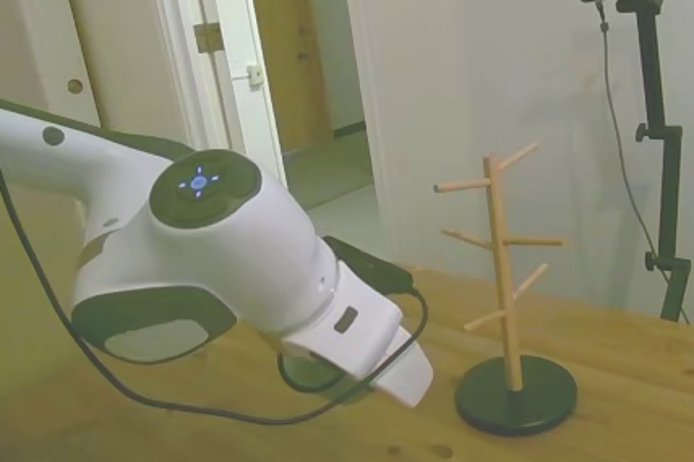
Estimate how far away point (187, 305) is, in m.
0.417
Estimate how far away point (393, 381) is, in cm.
49.4
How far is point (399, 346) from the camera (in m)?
0.498
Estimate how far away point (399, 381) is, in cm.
49.9
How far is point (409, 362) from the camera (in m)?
0.504
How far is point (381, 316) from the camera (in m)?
0.485
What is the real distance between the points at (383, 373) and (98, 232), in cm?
23.6
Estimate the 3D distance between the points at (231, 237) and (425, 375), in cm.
21.7
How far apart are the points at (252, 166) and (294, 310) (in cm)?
11.8
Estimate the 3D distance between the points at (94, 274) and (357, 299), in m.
0.187
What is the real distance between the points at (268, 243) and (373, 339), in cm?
11.9
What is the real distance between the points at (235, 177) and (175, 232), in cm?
5.0
